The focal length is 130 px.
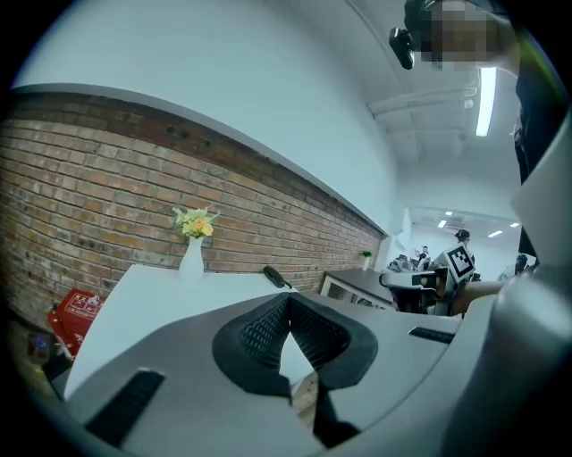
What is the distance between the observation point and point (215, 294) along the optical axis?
468 millimetres

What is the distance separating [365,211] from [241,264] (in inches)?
51.00

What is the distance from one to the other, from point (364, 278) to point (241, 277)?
3.979 feet

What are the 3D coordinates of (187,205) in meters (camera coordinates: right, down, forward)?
(-0.441, -0.100, 0.516)

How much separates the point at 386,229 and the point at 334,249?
1.45 metres

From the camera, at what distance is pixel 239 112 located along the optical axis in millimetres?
450

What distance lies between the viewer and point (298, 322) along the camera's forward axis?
0.303 feet

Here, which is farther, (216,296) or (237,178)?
(237,178)

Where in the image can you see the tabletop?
(133,294)

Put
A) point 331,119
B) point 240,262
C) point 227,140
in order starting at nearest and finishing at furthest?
1. point 227,140
2. point 240,262
3. point 331,119

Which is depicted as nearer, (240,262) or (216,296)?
(216,296)

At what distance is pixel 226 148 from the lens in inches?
22.52

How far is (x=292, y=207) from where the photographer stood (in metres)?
0.88

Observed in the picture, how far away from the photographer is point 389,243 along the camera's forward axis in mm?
2277

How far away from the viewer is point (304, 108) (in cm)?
64.5

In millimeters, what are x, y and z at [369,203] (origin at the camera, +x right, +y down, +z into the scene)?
(918, -269, 1350)

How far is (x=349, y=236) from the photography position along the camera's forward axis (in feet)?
4.65

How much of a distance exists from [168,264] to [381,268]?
10.136ft
